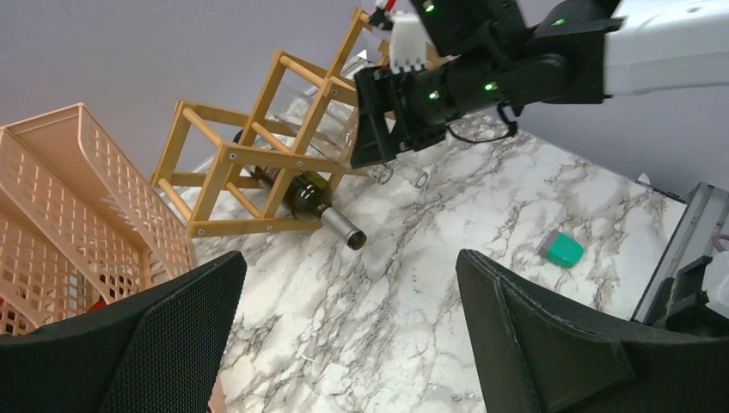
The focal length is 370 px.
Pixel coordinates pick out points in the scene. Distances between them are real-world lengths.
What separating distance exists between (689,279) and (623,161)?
0.347 meters

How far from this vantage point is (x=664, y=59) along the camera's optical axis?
23.9 centimetres

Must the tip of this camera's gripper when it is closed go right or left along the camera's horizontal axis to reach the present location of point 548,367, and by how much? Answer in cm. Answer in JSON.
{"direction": "right", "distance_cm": 4.6}

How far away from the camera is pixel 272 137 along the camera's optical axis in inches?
20.63

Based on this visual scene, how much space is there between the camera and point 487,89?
32.9 cm

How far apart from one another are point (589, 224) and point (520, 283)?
1.902 ft

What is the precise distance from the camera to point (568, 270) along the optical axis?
551 mm

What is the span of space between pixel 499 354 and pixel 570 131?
725 millimetres

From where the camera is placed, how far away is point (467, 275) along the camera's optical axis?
5.42 inches

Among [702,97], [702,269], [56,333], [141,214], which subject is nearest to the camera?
[56,333]

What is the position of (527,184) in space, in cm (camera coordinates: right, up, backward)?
(27.9, 4.7, -65.0)

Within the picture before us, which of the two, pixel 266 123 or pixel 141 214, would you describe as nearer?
pixel 141 214

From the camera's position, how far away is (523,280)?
10.8 centimetres

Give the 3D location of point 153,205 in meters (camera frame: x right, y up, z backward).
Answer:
(-0.300, 0.008, -0.517)

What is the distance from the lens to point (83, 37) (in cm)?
50.0

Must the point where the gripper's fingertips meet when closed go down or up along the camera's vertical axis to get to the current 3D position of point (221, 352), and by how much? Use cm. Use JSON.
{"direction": "down", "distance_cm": 3.0}

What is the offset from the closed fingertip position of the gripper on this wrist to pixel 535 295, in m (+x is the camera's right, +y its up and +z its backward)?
(0.050, -0.003, 0.054)

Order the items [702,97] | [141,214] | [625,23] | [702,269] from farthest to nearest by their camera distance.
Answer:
1. [702,97]
2. [141,214]
3. [702,269]
4. [625,23]

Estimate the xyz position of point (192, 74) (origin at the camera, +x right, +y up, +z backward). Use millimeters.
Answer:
(-303, 237, -640)

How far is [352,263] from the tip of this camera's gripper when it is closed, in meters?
0.438

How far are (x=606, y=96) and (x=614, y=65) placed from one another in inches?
0.98

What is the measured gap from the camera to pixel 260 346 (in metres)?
0.517

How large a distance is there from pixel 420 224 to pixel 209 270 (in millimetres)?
520

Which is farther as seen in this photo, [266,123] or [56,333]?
[266,123]

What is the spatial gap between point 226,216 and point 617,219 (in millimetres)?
655

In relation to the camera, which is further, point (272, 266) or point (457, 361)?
point (272, 266)

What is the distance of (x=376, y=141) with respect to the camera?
1.347 ft
